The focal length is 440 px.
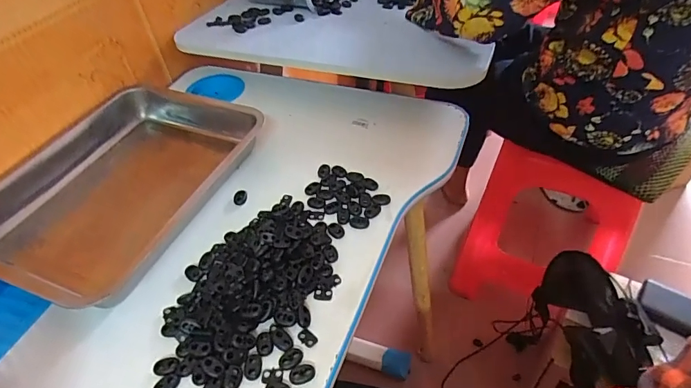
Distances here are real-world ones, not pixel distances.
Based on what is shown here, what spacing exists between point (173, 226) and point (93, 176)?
0.207 m

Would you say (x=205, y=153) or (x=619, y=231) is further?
(x=619, y=231)

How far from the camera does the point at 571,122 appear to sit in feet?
2.288

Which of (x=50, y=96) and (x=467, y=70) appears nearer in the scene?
(x=50, y=96)

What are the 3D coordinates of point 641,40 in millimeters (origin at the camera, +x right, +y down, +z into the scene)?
(406, -211, 583)

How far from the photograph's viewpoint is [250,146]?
1.832 ft

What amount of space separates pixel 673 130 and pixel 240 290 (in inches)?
29.32

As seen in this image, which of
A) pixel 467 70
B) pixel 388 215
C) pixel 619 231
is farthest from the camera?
pixel 619 231

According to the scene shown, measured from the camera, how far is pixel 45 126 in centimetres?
57.0

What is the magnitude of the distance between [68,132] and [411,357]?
81.8 cm

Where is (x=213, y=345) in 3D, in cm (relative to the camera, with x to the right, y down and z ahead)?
(-11.5, 13.3, 38.5)

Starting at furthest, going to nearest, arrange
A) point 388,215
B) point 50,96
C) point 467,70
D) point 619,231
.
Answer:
point 619,231, point 467,70, point 50,96, point 388,215

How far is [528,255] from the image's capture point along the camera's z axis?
4.597 ft

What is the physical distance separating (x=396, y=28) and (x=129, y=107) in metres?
0.423

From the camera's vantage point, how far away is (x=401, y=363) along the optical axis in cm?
101.1

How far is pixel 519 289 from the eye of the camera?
105.6cm

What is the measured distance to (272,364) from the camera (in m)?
0.382

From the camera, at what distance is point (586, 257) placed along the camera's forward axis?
2.640 ft

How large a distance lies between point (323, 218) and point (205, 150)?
21.9 centimetres

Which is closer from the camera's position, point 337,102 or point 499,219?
point 337,102

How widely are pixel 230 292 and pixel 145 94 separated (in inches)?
14.36

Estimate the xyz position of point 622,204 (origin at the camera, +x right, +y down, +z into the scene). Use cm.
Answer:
(54.5, 2.0, 84.1)

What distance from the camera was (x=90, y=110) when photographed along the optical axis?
0.612m
